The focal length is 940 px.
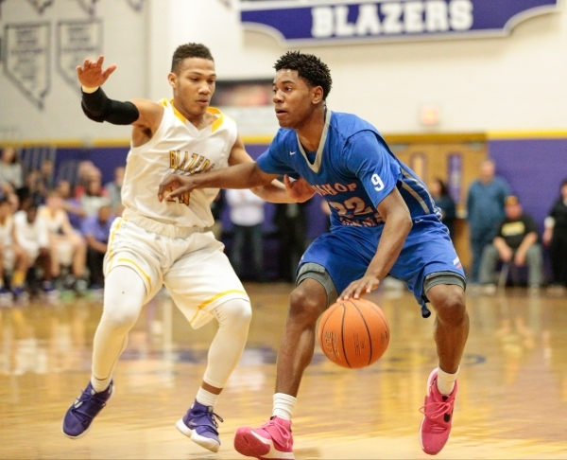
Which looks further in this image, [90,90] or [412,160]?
[412,160]

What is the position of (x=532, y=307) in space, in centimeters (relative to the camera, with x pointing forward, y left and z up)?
(1324, -351, -109)

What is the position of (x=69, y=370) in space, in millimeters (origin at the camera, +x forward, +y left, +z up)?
(7703, 1757, -1152)

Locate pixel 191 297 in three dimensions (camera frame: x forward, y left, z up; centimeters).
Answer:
(531, 52, -38)

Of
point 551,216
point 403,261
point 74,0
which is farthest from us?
point 74,0

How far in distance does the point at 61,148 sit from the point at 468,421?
15318 mm

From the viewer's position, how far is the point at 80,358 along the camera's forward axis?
8414mm

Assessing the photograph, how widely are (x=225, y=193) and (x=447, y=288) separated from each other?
13.2 meters

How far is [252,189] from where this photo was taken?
5.68 meters

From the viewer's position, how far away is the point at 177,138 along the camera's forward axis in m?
5.43

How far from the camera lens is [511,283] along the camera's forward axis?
16.8m

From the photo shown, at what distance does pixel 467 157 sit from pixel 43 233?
7.93m

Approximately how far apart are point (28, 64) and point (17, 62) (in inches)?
11.4

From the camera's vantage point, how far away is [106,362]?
522 cm

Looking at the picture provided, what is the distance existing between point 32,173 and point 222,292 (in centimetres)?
1288

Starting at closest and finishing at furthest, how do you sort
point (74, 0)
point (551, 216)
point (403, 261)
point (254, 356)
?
point (403, 261) → point (254, 356) → point (551, 216) → point (74, 0)

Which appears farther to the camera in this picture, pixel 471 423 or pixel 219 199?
pixel 219 199

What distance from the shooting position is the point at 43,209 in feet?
49.3

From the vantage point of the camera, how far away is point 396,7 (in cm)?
1741

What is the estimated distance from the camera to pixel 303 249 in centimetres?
1752

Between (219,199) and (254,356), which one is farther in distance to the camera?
(219,199)

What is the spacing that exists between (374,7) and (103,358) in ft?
44.4

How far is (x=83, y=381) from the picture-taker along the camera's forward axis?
23.6 feet
